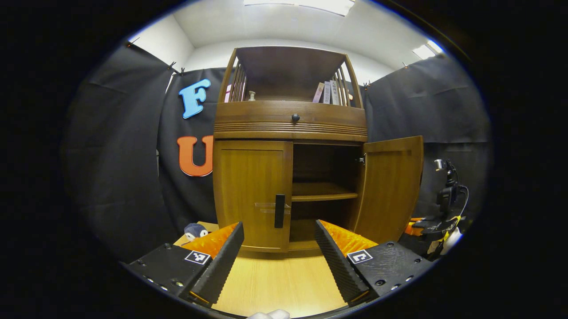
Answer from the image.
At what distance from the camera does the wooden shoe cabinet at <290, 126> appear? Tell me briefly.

The wooden shoe cabinet at <290, 126> sits about 0.454 meters away.

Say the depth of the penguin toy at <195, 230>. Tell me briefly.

Roughly 0.416 meters.

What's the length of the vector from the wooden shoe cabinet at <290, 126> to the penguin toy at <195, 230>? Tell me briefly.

Just about 0.572 meters.

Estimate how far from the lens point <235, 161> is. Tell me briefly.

It's 0.456 meters away.

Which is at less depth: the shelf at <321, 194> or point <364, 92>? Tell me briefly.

It's the shelf at <321, 194>.

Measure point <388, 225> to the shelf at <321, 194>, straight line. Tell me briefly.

~0.286 meters

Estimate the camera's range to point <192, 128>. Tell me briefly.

About 0.821 meters from the camera.

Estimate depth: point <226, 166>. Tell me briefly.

I'd estimate 0.454 meters.

